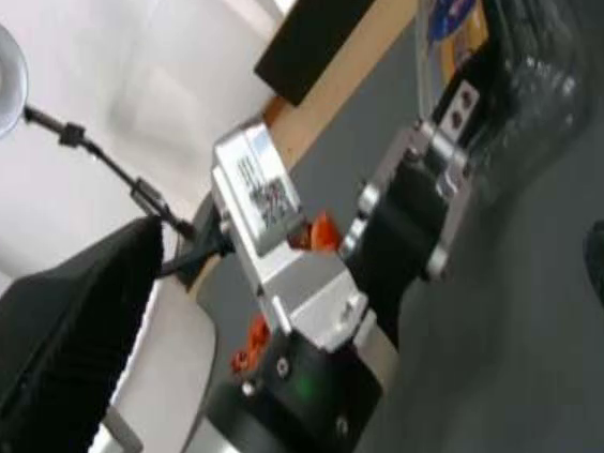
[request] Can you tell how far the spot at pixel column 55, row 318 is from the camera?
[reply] About 8.4 centimeters from the camera.
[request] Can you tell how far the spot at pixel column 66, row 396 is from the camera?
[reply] About 8.3 centimeters from the camera.
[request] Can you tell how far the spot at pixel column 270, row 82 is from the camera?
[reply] About 76.4 centimeters from the camera.
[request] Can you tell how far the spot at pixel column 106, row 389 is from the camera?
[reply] About 9.7 centimeters from the camera.
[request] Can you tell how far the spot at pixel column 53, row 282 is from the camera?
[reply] About 9.3 centimeters from the camera.
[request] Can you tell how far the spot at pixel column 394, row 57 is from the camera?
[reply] About 52.9 centimeters from the camera.
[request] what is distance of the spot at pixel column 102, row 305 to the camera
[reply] That's 9.4 centimeters.
